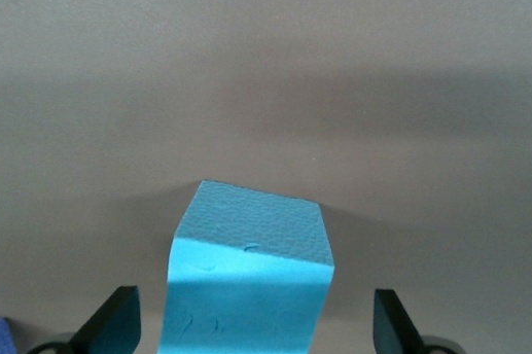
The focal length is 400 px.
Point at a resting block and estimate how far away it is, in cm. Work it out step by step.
Position in the image: (250, 272)
Opposite edges: (167, 276), (324, 300)
Size in the image = √((324 - 167)² + (300 - 276)²) = 159 px
Actual size ≈ 5.8 cm
Depth = focal length × actual size / size in the image = 400 × 5.8 / 159 = 14.6 cm
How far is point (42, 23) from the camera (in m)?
0.173
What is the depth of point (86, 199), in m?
0.196
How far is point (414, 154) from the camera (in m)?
0.192
